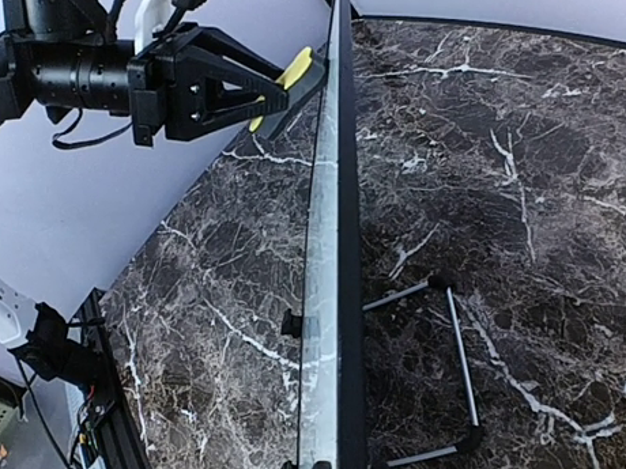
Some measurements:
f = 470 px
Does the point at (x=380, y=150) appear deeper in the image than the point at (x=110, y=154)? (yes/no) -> No
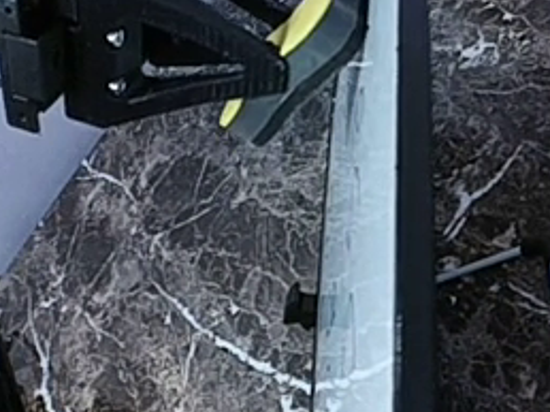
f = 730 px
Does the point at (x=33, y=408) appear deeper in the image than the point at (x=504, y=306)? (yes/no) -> Yes
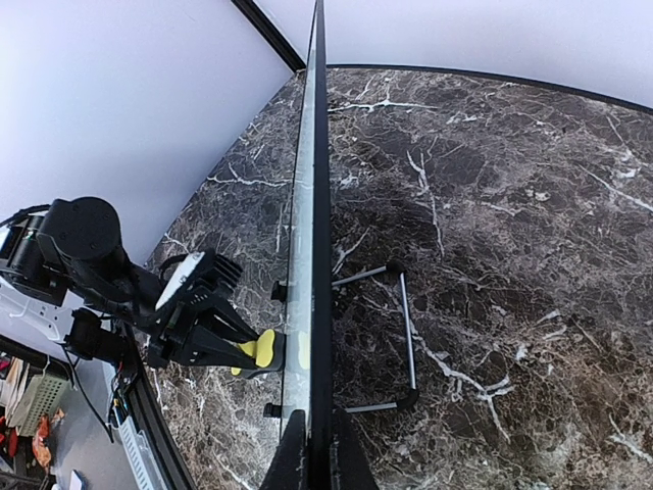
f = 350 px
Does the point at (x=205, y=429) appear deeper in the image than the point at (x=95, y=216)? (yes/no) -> Yes
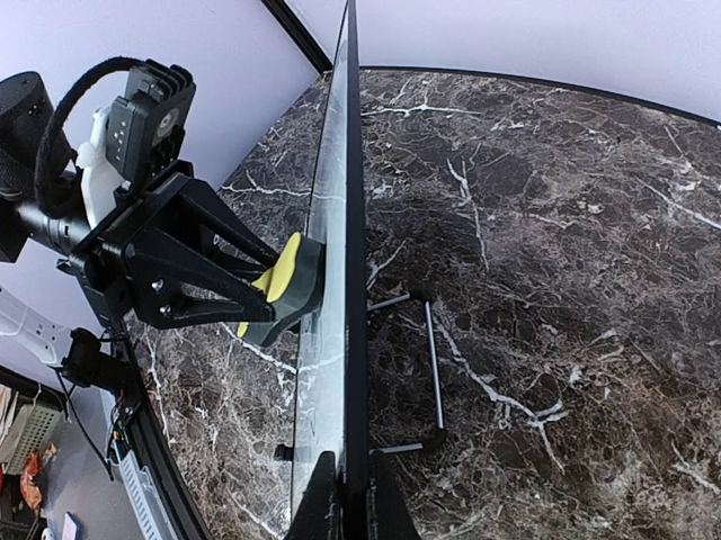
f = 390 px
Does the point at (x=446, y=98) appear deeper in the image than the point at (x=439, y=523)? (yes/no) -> Yes
